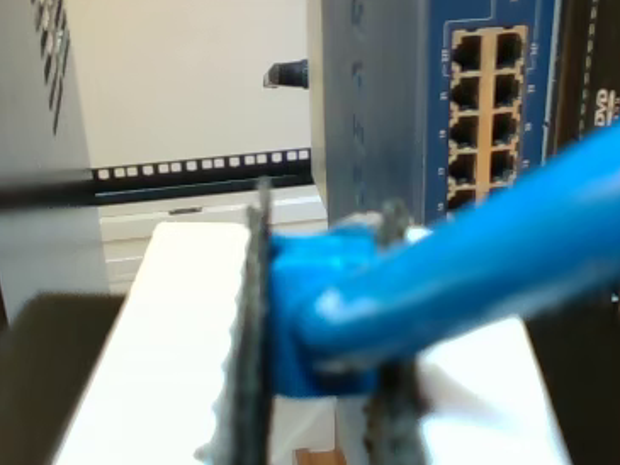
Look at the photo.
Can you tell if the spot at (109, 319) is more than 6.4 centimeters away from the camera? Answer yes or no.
Yes.
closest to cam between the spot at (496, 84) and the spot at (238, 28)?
The spot at (496, 84).
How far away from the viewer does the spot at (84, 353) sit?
Approx. 8.5 centimeters.
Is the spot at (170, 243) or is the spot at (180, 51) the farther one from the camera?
The spot at (180, 51).
